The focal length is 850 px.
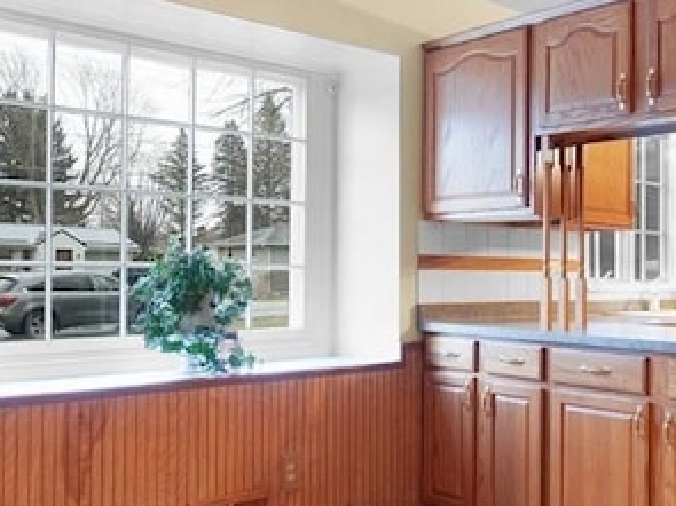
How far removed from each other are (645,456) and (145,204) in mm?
2034

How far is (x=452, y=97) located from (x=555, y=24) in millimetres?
591

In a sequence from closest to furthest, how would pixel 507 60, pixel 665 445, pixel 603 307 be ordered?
pixel 665 445 < pixel 507 60 < pixel 603 307

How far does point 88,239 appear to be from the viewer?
3189 mm

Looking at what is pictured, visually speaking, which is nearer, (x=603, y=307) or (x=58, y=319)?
(x=58, y=319)

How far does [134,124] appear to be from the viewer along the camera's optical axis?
330 centimetres

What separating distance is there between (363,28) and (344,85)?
41cm

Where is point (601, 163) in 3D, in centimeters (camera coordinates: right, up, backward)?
(121, 41, -380)

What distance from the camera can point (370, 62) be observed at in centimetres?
371

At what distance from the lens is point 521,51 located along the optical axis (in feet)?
10.9

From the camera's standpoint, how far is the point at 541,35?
324cm

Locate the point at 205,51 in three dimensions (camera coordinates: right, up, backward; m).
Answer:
(-0.53, 0.82, -3.48)

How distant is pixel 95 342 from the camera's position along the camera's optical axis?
3.17 metres

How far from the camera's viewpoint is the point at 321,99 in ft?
12.7

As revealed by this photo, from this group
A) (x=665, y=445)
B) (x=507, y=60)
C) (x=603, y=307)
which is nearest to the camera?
(x=665, y=445)

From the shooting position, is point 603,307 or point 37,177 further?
point 603,307

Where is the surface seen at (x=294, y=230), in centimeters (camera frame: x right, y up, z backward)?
(-19, 11, -382)

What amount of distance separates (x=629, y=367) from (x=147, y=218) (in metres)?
1.87

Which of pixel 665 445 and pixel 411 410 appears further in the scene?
pixel 411 410

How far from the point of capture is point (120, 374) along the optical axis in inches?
126

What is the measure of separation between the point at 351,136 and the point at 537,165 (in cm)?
95

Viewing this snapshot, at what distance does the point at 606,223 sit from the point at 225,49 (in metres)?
1.87

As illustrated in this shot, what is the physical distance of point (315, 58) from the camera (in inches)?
146
